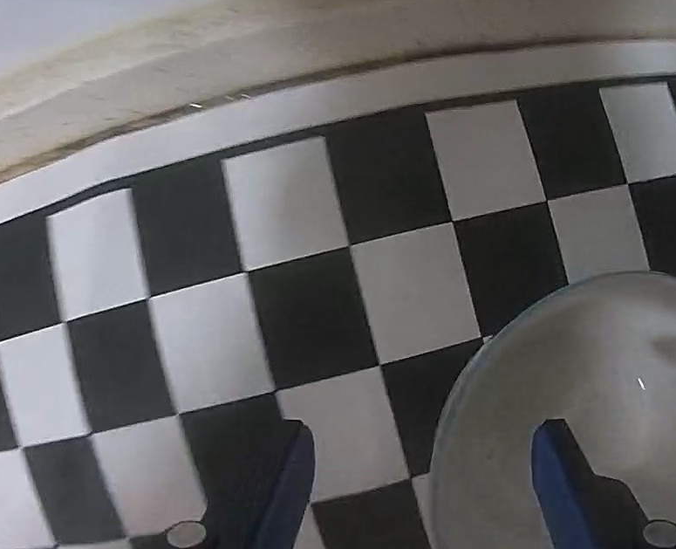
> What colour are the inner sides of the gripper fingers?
Dark blue
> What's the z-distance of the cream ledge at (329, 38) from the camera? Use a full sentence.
Along the camera's viewing axis, the cream ledge at (329, 38) is 18.4 cm out.
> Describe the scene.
A wrist or gripper camera looks down at a black-and-white checkered surface with a white border and a pale, curved edge beyond it. A round, pale, bowl-like object sits at the lower right. Two gripper fingers reach in from the bottom.
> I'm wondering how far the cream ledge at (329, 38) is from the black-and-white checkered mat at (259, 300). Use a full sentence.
The black-and-white checkered mat at (259, 300) and the cream ledge at (329, 38) sit about 9.8 cm from each other.
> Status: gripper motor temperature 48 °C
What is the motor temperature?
48 °C
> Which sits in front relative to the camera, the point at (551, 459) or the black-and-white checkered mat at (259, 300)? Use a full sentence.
Looking at the point at (551, 459) and the black-and-white checkered mat at (259, 300), the camera sits closer to the point at (551, 459).
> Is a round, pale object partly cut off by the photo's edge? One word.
Yes
